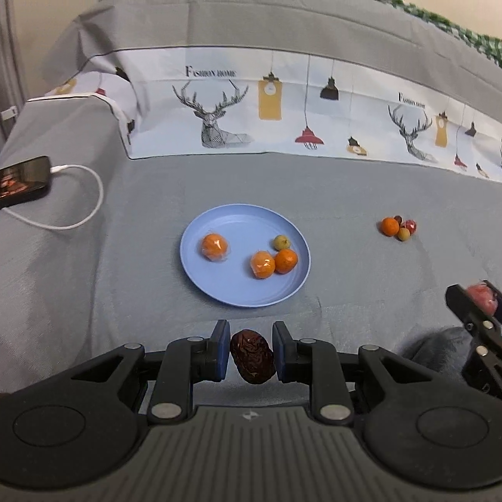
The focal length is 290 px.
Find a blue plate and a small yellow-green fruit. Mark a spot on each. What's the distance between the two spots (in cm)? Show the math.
Blue plate: at (249, 229), depth: about 47.8 cm
Small yellow-green fruit: at (281, 243), depth: about 45.3 cm
Offset in the image plane: about 5.6 cm
Depth offset = 47.8 - 45.3 = 2.5 cm
Distance = sqrt(offset in the image plane^2 + depth offset^2) = sqrt(5.6^2 + 2.5^2) = 6.1 cm
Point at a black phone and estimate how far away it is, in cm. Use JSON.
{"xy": [24, 182], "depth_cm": 26.0}
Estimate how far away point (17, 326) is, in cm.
19.7
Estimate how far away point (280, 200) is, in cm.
54.5
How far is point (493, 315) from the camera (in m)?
0.148
